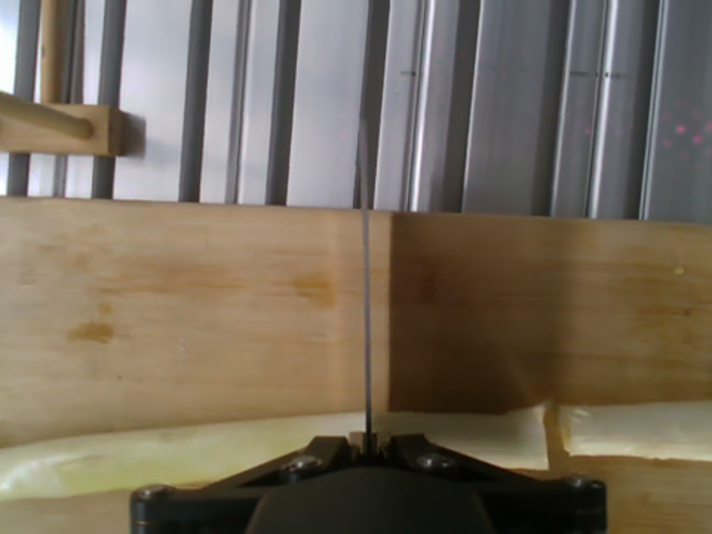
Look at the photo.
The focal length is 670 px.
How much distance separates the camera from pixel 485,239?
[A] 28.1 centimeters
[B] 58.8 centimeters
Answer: A
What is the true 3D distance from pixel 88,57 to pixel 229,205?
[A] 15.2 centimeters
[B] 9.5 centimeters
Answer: B
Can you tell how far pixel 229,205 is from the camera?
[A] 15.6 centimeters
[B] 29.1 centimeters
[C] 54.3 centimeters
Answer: B
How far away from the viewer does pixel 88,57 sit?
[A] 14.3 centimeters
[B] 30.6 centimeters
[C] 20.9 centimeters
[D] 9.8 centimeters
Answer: B
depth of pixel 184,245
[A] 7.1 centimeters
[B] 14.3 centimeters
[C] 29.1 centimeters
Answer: C
